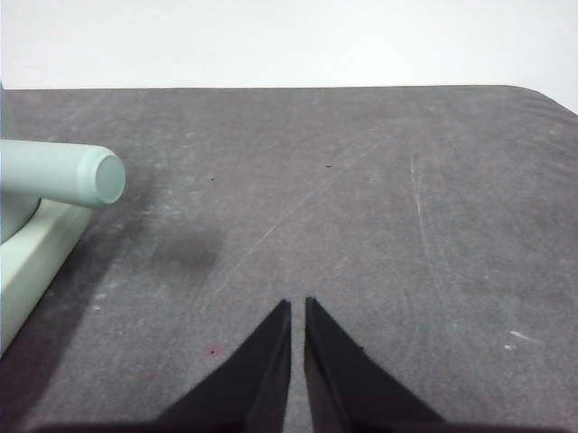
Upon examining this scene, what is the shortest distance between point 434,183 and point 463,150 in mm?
99

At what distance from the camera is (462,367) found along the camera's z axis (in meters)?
0.240

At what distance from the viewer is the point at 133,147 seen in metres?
0.486

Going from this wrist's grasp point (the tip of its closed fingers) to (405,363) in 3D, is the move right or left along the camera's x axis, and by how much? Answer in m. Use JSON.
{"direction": "right", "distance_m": 0.063}

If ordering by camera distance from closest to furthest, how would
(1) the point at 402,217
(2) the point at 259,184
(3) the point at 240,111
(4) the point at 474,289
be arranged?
(4) the point at 474,289
(1) the point at 402,217
(2) the point at 259,184
(3) the point at 240,111

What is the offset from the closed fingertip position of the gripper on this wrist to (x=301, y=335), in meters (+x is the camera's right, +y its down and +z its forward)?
(0.002, 0.046, 0.135)

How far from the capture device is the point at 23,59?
648 mm

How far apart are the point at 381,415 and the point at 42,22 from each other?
0.761 meters

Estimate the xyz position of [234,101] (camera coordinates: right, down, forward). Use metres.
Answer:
(-0.096, -0.176, 0.631)

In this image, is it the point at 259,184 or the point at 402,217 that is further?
the point at 259,184

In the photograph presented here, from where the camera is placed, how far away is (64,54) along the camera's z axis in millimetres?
648

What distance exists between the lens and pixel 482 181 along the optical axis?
426mm

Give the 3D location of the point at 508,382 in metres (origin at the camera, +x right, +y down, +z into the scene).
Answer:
(0.120, 0.096, 0.233)

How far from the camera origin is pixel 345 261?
1.046 feet

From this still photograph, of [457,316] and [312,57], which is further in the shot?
[312,57]

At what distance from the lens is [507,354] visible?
248mm

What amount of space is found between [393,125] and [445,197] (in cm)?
18.4

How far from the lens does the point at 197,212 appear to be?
0.372 meters

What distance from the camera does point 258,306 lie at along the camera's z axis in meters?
0.279

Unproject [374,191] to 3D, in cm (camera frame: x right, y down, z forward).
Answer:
(7.8, -2.4, 40.8)

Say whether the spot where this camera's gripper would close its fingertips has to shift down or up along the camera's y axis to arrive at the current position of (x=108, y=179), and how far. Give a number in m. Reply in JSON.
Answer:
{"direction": "up", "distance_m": 0.048}

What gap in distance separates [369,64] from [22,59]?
559 millimetres

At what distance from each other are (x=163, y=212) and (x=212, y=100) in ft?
1.022

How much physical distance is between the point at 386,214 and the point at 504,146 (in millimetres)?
228

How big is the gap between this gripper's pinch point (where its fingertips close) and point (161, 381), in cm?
14.7

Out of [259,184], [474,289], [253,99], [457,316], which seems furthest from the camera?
[253,99]

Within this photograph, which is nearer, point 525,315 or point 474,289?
point 525,315
